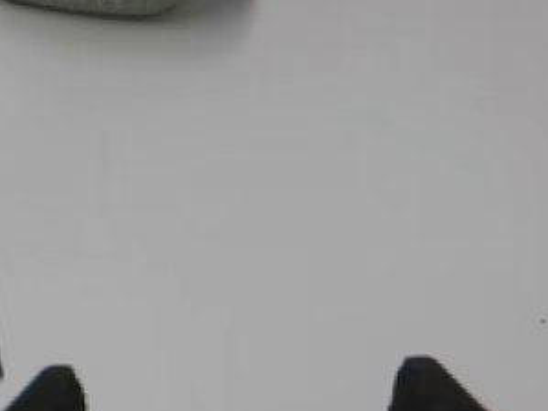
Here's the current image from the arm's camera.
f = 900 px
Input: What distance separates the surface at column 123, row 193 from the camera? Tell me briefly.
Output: About 43.1 cm.
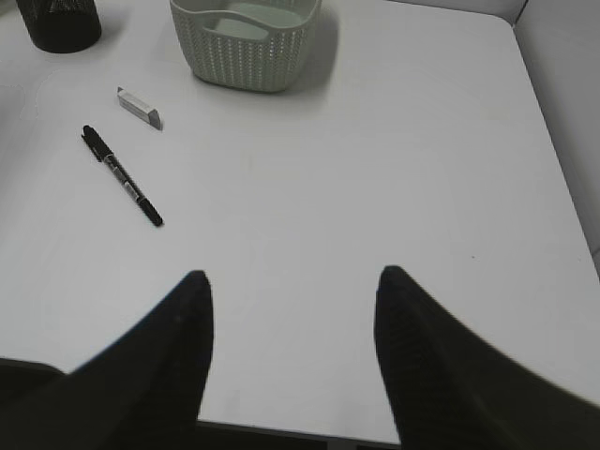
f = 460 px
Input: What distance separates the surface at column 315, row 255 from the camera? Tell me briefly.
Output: About 39.1 cm.
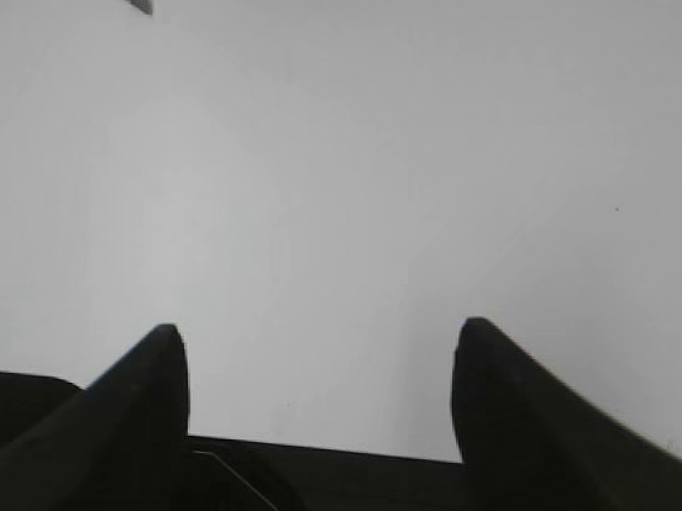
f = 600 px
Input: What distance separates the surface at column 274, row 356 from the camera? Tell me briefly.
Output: About 35.2 cm.
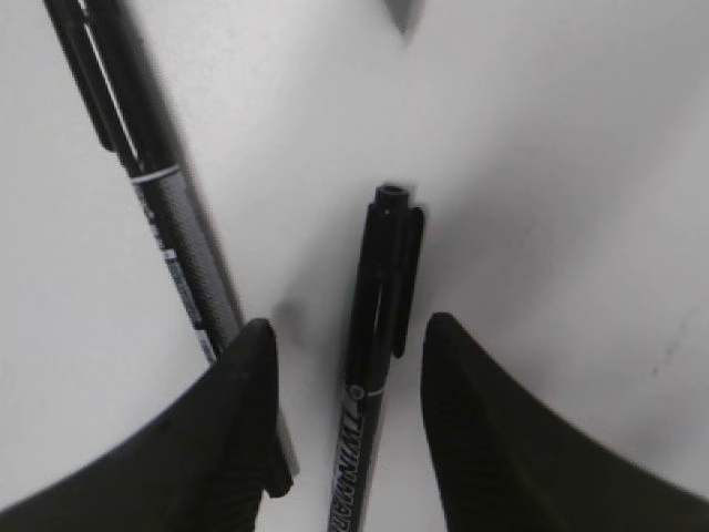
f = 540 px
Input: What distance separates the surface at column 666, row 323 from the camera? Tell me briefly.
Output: About 13.4 cm.
